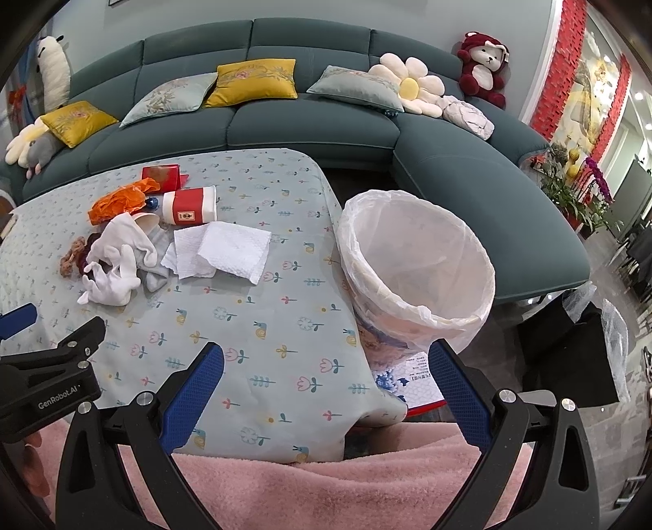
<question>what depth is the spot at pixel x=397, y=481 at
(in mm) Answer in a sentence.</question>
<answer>I'd estimate 125 millimeters.</answer>
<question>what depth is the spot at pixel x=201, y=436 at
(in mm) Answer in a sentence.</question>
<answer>I'd estimate 179 millimeters.</answer>
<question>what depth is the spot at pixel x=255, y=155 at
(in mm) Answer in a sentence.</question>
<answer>I'd estimate 503 millimeters.</answer>
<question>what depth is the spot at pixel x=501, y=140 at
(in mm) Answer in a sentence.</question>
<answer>I'd estimate 1069 millimeters.</answer>
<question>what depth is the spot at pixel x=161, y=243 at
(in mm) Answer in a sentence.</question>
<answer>I'd estimate 293 millimeters.</answer>
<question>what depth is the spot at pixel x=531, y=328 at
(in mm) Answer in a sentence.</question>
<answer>I'd estimate 742 millimeters.</answer>
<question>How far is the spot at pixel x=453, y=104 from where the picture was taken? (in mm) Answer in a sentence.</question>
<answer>It's about 1131 millimeters away.</answer>
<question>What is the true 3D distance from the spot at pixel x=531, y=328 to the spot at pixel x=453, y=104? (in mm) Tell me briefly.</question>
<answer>Around 1294 millimeters, point to point.</answer>
